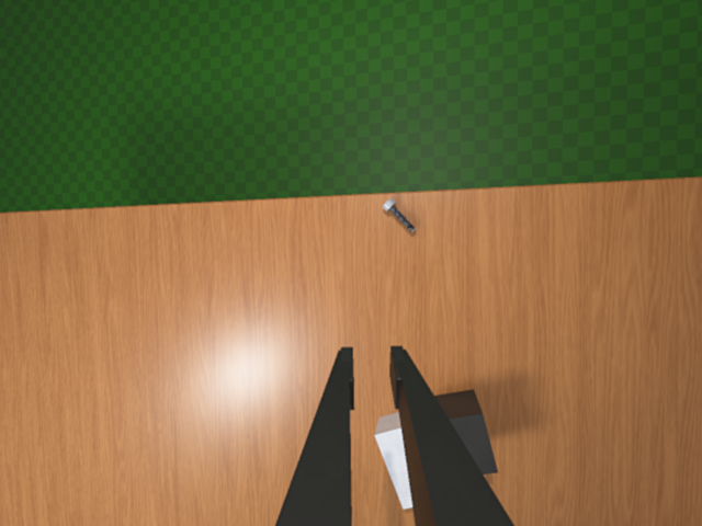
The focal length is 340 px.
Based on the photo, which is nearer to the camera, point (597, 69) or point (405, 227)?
point (405, 227)

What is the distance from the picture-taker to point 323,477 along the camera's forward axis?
3.95 inches

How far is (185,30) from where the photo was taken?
3.834 ft

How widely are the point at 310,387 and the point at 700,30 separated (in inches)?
51.01

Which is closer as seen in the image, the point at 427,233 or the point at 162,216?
the point at 427,233

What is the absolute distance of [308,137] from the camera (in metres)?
1.09

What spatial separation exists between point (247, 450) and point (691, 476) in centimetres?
50.9

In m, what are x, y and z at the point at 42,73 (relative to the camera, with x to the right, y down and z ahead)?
(-1.197, -0.734, 1.303)

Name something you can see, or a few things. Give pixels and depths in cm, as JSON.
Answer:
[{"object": "bolt", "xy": [393, 208], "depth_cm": 39.1}, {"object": "block", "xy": [470, 426], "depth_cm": 33.7}]

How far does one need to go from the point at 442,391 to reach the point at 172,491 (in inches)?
16.35

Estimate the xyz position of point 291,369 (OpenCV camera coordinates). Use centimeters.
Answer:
(-7.8, 13.9, 43.8)

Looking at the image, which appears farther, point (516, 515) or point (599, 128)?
point (599, 128)

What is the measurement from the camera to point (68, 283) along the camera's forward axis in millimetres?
506

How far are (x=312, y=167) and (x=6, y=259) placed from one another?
768 millimetres

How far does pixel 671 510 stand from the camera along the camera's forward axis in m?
0.36

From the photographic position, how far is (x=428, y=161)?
102.2cm

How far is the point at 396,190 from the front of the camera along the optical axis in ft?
3.43

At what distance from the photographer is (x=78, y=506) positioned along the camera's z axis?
52.2 cm
